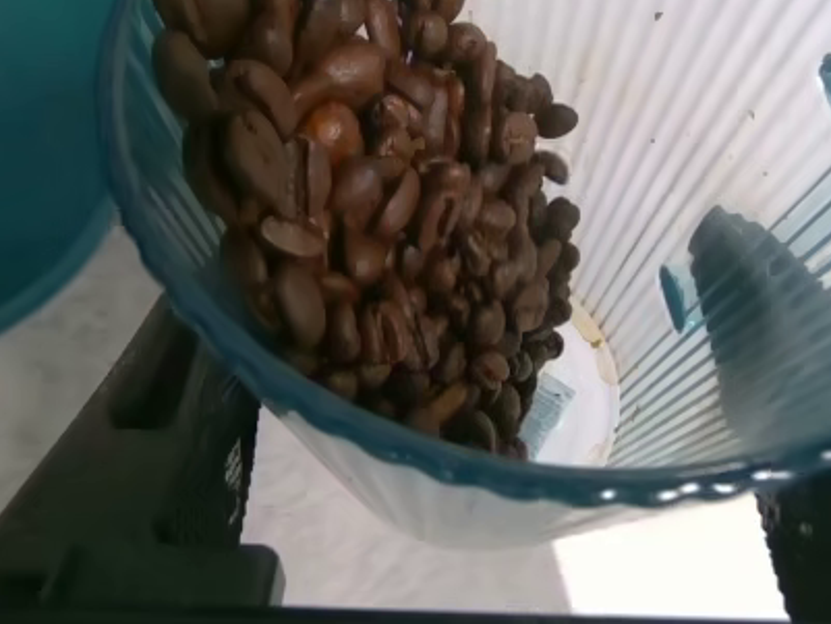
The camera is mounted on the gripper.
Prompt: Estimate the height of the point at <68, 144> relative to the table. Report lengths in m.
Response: 0.060

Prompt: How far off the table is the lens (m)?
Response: 0.230

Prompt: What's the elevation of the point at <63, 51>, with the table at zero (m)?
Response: 0.048

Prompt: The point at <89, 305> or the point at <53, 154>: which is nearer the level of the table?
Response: point at <89, 305>

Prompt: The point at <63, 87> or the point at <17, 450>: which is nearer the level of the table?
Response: point at <17, 450>

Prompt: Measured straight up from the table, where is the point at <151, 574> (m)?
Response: 0.172

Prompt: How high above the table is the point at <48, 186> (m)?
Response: 0.060

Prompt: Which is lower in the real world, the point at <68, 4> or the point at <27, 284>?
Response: point at <68, 4>

